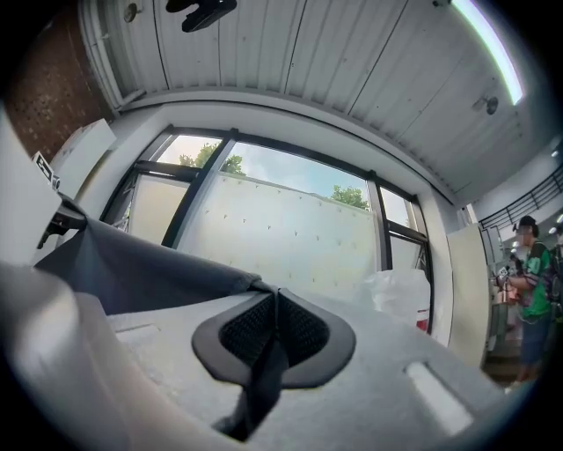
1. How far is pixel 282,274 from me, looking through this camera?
86cm.
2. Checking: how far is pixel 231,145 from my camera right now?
120cm.
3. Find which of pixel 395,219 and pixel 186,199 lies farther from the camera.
Pixel 395,219.
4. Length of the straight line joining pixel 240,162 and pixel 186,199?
60cm.
